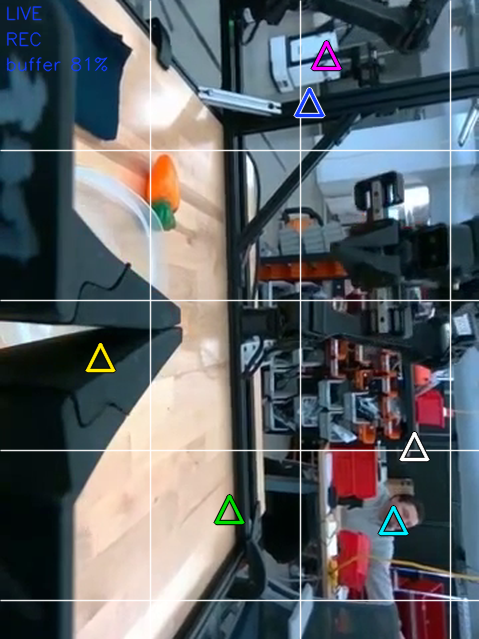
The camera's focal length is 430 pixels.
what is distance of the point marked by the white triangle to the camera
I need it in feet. 8.4
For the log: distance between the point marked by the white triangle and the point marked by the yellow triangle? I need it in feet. 9.1
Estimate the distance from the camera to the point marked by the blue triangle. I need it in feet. 2.3
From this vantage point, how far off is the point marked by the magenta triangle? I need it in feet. 12.6
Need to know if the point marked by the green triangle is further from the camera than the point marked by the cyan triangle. No.
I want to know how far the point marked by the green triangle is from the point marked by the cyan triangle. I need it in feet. 7.8
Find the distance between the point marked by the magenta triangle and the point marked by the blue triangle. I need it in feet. 12.7
